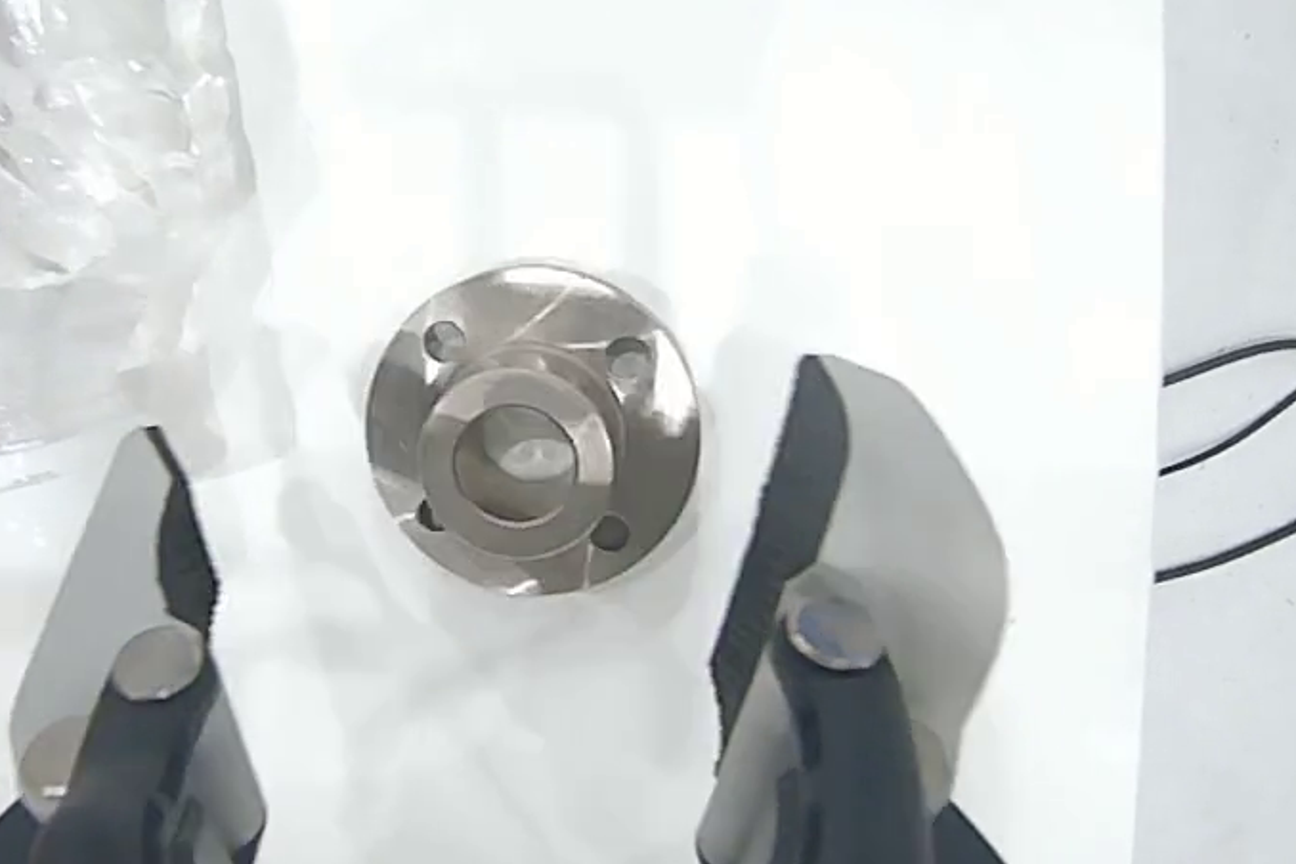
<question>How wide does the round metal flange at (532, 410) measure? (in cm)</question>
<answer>5.6 cm.</answer>
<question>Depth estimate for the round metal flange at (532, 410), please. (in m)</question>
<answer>0.154 m.</answer>
